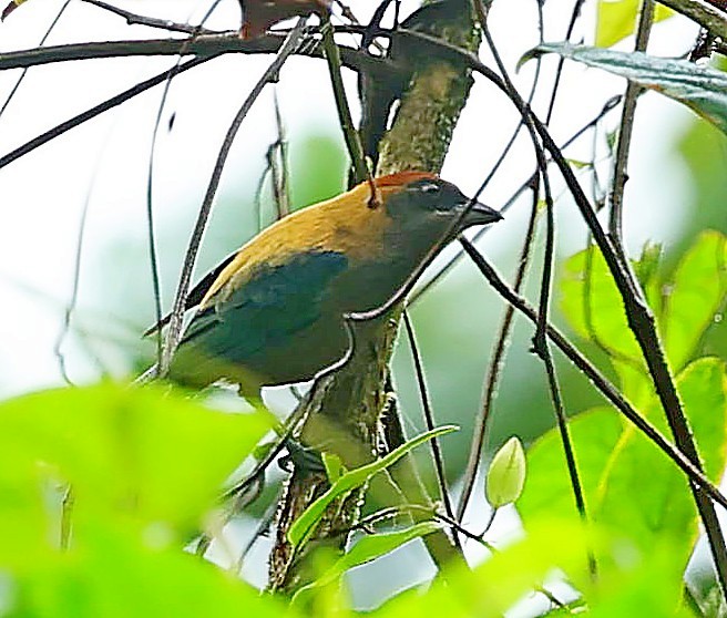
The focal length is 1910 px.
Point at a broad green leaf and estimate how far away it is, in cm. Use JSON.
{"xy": [634, 467], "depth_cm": 51.4}
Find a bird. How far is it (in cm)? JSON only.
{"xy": [314, 280], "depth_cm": 72.4}
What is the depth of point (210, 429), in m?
0.291
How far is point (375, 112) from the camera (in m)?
0.625
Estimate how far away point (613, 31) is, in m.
0.644
